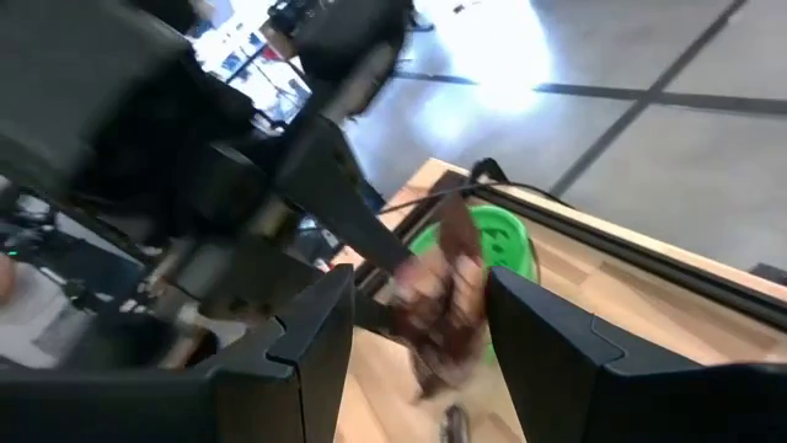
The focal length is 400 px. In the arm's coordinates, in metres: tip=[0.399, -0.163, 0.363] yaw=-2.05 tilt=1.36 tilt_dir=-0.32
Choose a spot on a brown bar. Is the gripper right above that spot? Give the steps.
Brown bar: pixel (444, 295)
Where the gripper would land: (430, 286)
Error right in the image ≈ 0.003 m
Error up in the image ≈ -0.004 m
Image right, in the arm's axes = (cos(yaw), sin(yaw)) = (cos(-2.05), sin(-2.05)) = (-0.461, -0.887)
Image up, in the arm's axes = (-sin(yaw), cos(yaw)) = (0.887, -0.461)
Move = error right × image right + error up × image up = 0.003 × (-0.461, -0.887) + (-0.004) × (0.887, -0.461) = (-0.005, -0.001) m
Goal = tip + move = (0.399, -0.163) + (-0.005, -0.001) = (0.394, -0.164) m
Length of the move = √((-0.005)² + (-0.001)²) = 0.005 m
Lined up (within 0.02 m)? 0.005 < 0.02, so yes
